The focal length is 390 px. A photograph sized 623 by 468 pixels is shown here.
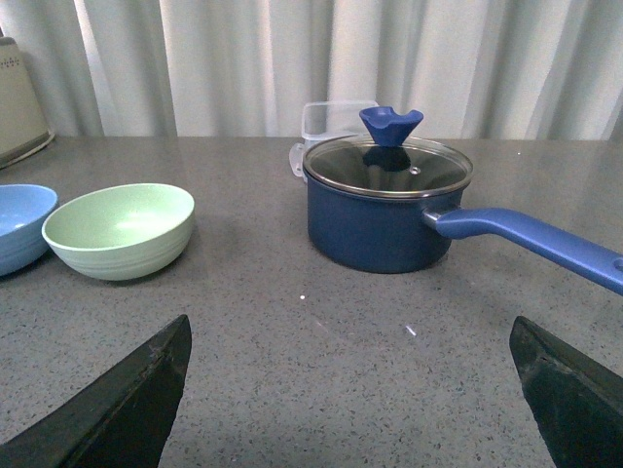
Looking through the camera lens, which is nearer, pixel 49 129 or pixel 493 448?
pixel 493 448

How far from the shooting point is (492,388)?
10.60 inches

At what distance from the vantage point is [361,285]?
369mm

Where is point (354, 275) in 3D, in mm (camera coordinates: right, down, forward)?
(42, 36, 383)

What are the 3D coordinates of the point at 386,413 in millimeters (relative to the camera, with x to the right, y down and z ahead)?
(49, 115, 253)

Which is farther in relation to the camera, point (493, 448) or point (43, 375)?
point (43, 375)

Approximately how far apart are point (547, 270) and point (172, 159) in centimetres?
58.1

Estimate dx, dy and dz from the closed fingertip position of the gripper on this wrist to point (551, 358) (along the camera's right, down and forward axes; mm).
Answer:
(45, 4, -16)

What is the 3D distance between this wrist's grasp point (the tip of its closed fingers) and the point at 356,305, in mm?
249

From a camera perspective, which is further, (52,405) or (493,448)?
(52,405)

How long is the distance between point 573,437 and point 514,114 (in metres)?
0.822

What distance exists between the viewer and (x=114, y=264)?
1.093 feet

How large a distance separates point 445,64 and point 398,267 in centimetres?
50.2

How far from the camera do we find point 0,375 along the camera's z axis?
279mm

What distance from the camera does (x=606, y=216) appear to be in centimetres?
49.4

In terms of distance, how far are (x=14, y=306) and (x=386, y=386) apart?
329 millimetres

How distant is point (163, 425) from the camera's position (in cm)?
8.5

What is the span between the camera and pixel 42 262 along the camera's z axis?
399 millimetres

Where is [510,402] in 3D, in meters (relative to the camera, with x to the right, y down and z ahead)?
(0.135, 0.111, 0.260)

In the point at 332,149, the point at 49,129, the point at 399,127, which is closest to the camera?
the point at 399,127

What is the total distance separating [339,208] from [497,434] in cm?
21.2

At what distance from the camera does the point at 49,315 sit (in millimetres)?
333

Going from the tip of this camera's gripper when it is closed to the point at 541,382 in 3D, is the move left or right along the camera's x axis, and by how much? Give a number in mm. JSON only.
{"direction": "right", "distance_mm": 45}

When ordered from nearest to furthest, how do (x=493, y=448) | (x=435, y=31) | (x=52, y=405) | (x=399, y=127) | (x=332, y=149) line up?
(x=493, y=448) < (x=52, y=405) < (x=399, y=127) < (x=332, y=149) < (x=435, y=31)

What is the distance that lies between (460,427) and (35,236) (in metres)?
0.400

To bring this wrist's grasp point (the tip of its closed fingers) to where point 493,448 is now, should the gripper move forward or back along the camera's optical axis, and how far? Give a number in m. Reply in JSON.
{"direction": "forward", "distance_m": 0.132}

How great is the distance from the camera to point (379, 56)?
70.5cm
